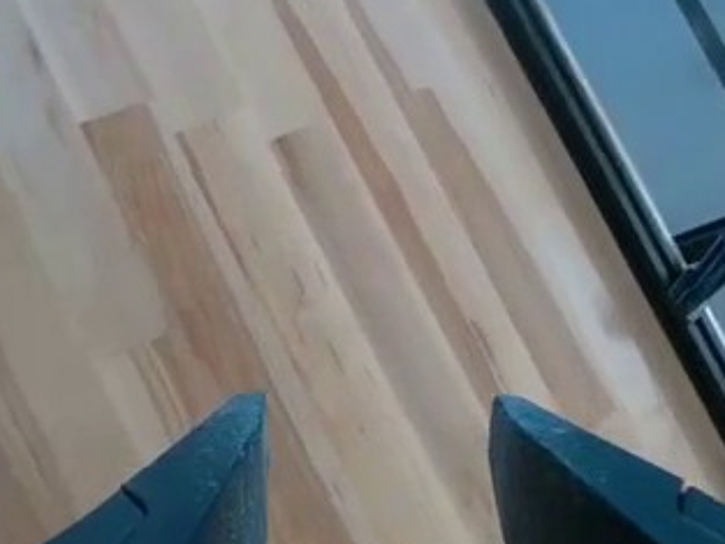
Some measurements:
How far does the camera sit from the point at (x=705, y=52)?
1860 mm
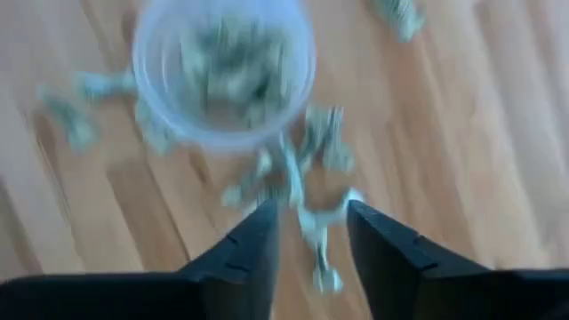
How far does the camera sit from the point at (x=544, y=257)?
270 mm
